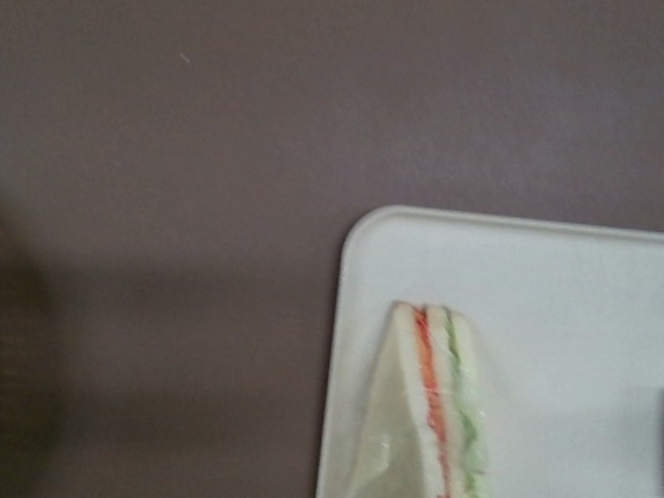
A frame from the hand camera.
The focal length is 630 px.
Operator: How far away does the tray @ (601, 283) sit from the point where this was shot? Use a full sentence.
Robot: The z-distance from the camera to the tray @ (601, 283) is 0.403 meters.
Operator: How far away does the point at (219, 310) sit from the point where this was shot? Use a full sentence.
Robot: The z-distance from the camera to the point at (219, 310) is 0.396 meters.
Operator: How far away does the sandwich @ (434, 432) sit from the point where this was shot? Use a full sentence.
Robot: The z-distance from the camera to the sandwich @ (434, 432) is 0.366 meters.
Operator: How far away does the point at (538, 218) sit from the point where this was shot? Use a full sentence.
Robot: The z-distance from the camera to the point at (538, 218) is 0.400 meters.
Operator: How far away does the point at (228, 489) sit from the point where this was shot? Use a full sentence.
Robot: The z-distance from the camera to the point at (228, 489) is 0.405 meters.
